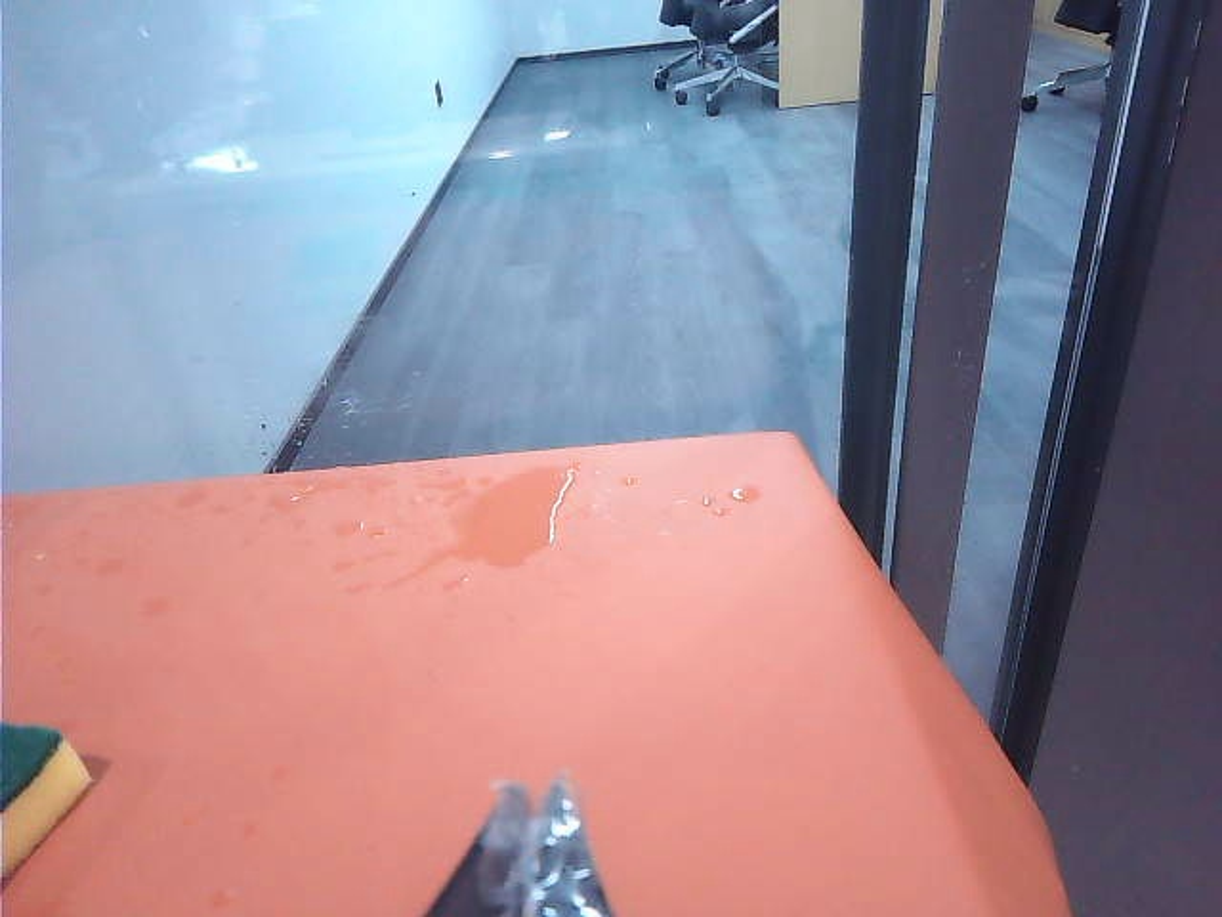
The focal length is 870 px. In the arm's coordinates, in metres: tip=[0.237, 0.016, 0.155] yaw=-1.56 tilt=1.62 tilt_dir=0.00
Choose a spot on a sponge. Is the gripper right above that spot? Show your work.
Sponge: at (44, 778)
Going straight down, the gripper lands: below the picture
Error right in the picture: about -0.211 m
Error up in the picture: about 0.143 m
Picture right, in the arm's axes = (cos(yaw), sin(yaw)) = (cos(-1.56), sin(-1.56)) = (0.011, -1.000)
Picture up, in the arm's axes = (-sin(yaw), cos(yaw)) = (1.000, 0.011)
Move = error right * picture right + error up * picture up = -0.211 * (0.011, -1.000) + 0.143 * (1.000, 0.011) = (0.141, 0.213) m
Target = tip + move = (0.237, 0.016) + (0.141, 0.213) = (0.378, 0.229) m
Length of the move = sqrt(0.141^2 + 0.213^2) = 0.255 m
Lined up (within 0.02 m)? 0.255 >= 0.02, so no
